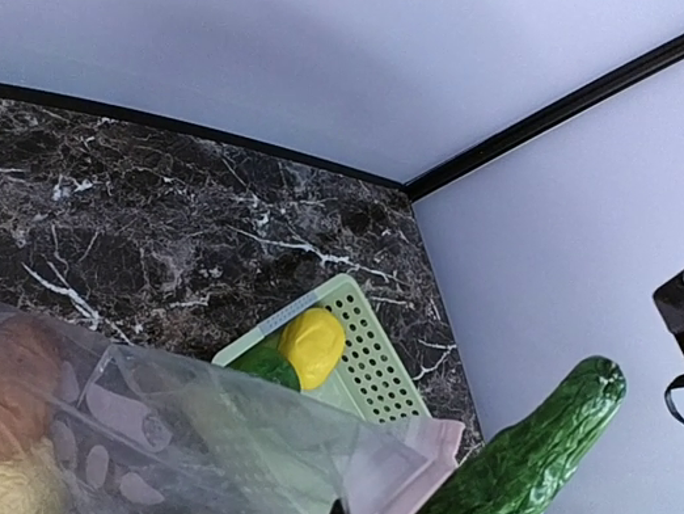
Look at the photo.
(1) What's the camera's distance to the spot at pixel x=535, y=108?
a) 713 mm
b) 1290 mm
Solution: a
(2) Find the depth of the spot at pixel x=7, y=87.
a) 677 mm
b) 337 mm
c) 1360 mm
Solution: b
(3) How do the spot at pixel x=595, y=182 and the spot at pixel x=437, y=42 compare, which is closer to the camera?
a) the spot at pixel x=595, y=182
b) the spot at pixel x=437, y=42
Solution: b
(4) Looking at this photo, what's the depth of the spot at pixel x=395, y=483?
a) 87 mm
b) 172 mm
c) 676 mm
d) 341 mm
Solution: a
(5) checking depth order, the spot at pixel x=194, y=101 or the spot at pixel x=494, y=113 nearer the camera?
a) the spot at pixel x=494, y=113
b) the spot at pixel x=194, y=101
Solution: b
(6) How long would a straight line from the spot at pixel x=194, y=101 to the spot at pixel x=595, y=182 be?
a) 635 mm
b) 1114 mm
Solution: a
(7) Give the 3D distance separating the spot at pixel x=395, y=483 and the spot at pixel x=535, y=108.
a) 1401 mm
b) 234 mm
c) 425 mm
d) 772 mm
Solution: d
